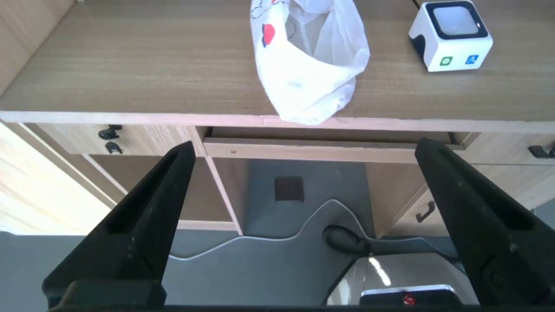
Could you work out the distance between the white scanner located at (449, 31) and point (211, 146)? A rough figure will do. Tell me briefly.
It comes to 0.45 m.

Guess how far the white scanner located at (449, 31) is from the lens. A rough figure will do. Tell me briefly.
Roughly 0.46 m from the viewpoint.

As seen in the photo, which lies farther from the camera: point (252, 237) or point (373, 110)? Tell me briefly.
The more distant is point (252, 237).

I want the one farther from the camera, point (196, 183) or point (211, 146). Tell me briefly.
Point (196, 183), it's more distant.

Which object, point (256, 168) or point (74, 77), has more distance to the camera? Tell me briefly.
The more distant is point (256, 168).

Give me the depth of point (314, 173). A rough figure will do. Tell me briefly.
Close to 1.16 m.

